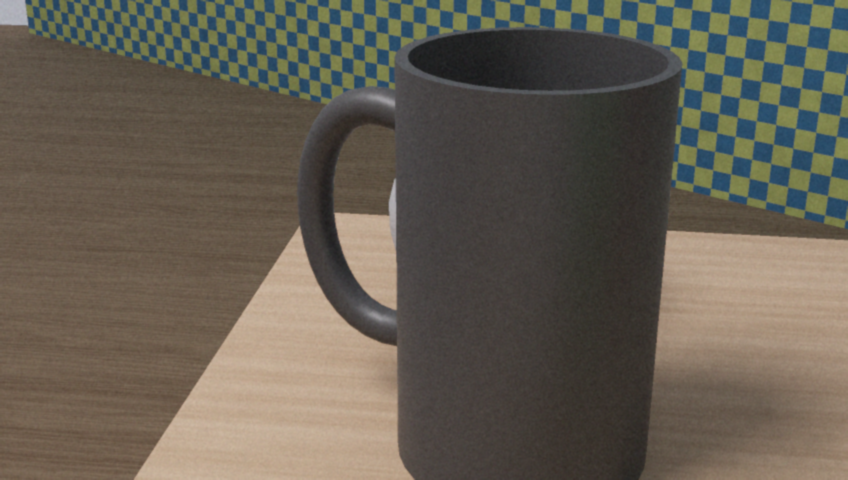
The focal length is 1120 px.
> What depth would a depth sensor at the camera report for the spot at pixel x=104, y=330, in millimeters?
2284 mm
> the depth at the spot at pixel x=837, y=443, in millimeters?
302 mm
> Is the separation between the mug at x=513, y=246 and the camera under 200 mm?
No
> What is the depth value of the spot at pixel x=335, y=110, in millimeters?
290 mm
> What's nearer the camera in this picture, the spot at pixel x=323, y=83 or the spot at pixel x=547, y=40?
The spot at pixel x=547, y=40
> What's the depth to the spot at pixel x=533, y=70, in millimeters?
293 mm
